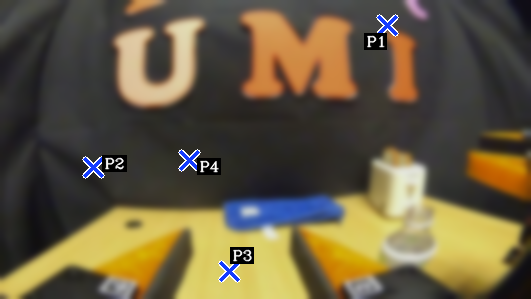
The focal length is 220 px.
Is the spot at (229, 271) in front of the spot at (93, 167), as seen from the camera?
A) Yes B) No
A) Yes
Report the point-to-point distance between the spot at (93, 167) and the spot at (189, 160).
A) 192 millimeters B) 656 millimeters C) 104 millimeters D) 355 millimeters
D) 355 millimeters
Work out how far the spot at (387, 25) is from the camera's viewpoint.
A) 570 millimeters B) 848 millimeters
A) 570 millimeters
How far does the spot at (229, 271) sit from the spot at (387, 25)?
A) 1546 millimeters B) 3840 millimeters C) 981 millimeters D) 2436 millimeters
C) 981 millimeters
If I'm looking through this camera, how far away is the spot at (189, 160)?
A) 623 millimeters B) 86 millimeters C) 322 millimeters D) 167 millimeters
A) 623 millimeters
